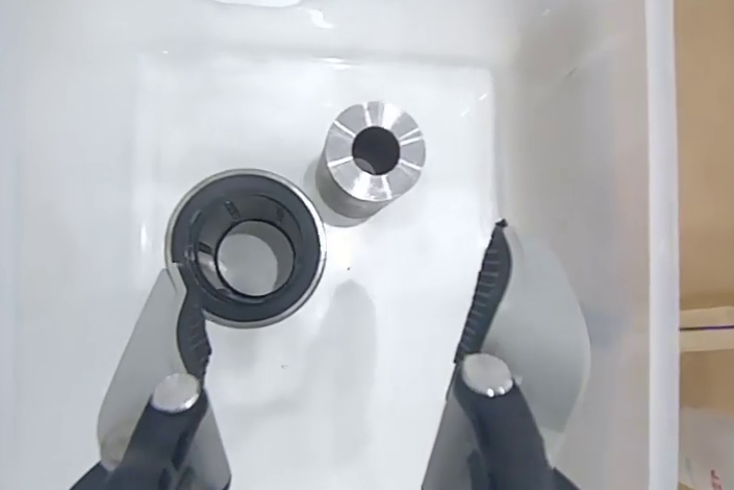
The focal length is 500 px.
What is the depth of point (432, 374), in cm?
23.8
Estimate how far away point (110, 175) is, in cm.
22.1
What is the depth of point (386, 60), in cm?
23.9
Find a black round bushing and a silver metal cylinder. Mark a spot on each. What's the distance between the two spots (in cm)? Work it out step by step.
Black round bushing: at (254, 210), depth ≈ 17.1 cm
Silver metal cylinder: at (374, 152), depth ≈ 19.3 cm
Offset across the image ≈ 4.9 cm
Depth offset = 19.3 - 17.1 = 2.2 cm
Total distance = √(offset across the image² + depth offset²) = √(4.9² + 2.2²) = 5.4 cm
